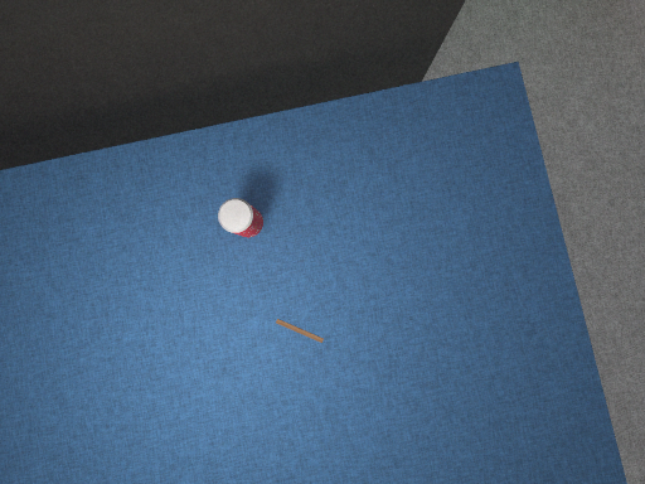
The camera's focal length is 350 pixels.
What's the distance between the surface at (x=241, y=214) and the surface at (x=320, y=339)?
31.7cm
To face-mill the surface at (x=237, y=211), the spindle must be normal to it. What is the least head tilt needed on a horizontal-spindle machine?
90°
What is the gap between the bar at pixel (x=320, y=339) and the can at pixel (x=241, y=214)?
18.7cm
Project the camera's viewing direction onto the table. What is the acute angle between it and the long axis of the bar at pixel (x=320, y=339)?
65°
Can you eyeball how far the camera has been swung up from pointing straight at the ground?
4°
